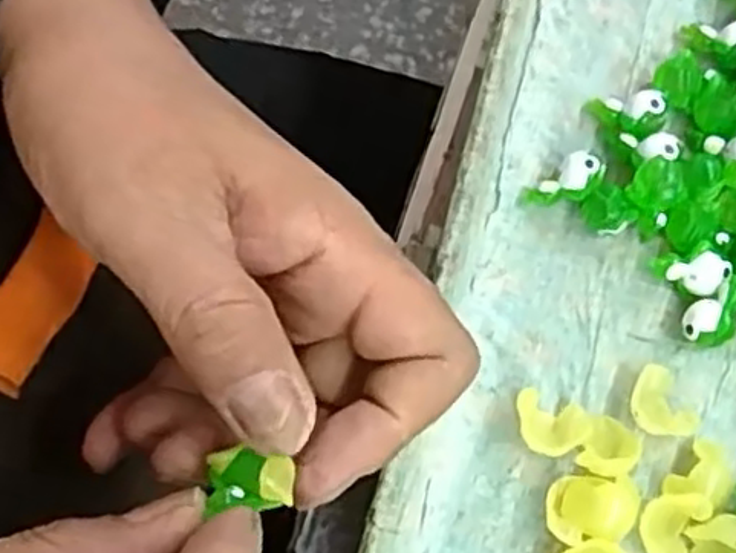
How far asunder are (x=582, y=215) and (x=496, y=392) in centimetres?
6.4

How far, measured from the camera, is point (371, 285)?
227mm

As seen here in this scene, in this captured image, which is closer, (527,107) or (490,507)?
(490,507)

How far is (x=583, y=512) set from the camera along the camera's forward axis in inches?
10.33

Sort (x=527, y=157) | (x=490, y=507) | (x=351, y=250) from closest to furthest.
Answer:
1. (x=351, y=250)
2. (x=490, y=507)
3. (x=527, y=157)

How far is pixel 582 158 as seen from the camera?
286mm

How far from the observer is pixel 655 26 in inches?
12.35

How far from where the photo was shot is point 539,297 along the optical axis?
0.291m

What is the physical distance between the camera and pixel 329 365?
0.245m

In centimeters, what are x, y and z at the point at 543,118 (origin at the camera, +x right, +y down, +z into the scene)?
(5.9, -5.2, 30.8)

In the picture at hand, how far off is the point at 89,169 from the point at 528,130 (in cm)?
14.8

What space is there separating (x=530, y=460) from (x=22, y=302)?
0.161 meters

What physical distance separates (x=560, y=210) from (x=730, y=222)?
0.176 feet

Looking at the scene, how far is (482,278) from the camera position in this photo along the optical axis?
29.3 cm

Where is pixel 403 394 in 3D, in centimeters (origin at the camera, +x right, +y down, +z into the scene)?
(0.9, 2.9, 22.7)

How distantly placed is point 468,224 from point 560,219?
0.112 ft

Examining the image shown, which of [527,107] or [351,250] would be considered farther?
[527,107]

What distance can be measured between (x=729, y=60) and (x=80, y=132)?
0.664 feet

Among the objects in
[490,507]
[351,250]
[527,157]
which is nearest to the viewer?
[351,250]

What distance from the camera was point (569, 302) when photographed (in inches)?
11.41

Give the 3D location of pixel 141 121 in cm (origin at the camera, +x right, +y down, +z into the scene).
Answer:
(-4.9, -3.4, 21.8)

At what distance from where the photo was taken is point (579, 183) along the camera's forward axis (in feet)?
0.939
